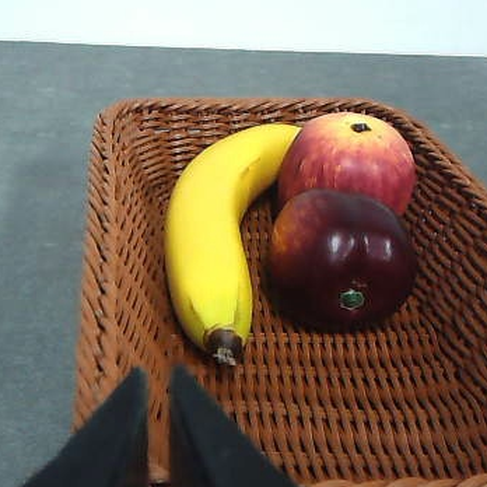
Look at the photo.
Need to know the nearer one: the wicker basket or the red-orange apple @ (342, 151).
A) the wicker basket
B) the red-orange apple
=> A
Quick check: width of the dark purple fruit?
A) 6cm
B) 11cm
=> A
